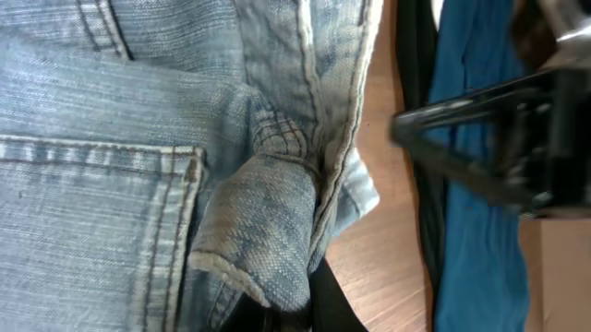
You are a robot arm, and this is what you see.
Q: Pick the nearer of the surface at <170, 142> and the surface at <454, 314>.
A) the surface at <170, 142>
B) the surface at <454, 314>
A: A) the surface at <170, 142>
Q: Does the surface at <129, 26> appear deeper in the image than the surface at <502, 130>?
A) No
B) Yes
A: B) Yes
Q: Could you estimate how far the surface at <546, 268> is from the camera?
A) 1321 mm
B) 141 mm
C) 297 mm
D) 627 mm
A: D) 627 mm
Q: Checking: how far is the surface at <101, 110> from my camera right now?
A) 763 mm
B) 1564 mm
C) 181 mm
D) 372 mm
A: C) 181 mm
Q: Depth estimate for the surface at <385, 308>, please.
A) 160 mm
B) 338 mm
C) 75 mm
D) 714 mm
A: B) 338 mm
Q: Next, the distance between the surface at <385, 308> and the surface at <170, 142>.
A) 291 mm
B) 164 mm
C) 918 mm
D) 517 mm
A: A) 291 mm
